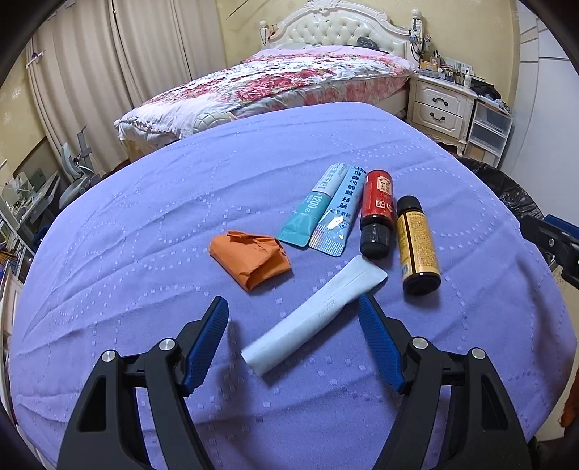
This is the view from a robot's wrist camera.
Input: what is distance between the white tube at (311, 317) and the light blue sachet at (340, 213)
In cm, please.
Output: 8.0 centimeters
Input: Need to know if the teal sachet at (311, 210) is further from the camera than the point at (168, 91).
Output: no
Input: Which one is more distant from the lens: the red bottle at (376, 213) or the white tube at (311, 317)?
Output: the red bottle
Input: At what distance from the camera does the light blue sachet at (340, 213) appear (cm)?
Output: 15.7 centimeters
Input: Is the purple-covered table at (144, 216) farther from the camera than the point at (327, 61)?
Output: no
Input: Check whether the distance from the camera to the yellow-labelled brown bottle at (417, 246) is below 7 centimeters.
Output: no
